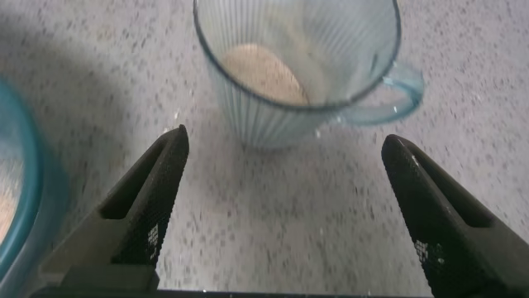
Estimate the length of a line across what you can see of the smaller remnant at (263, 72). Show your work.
Actual span ≈ 7.2 cm
Endpoints: (231, 50), (307, 101)
Apparent span = sqrt((307 - 231)^2 + (101 - 50)^2) = 92 px
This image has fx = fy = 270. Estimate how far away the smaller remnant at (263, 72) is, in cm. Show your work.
Distance from the camera = focal length * actual span / apparent span = 270 * 7.2 / 92 = 21.1 cm
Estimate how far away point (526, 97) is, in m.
0.240
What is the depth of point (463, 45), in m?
0.243
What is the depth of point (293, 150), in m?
0.205
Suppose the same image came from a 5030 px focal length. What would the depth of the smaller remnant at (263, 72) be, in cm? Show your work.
Distance from the camera = focal length * actual span / apparent span = 5030 * 7.2 / 92 = 393.7 cm
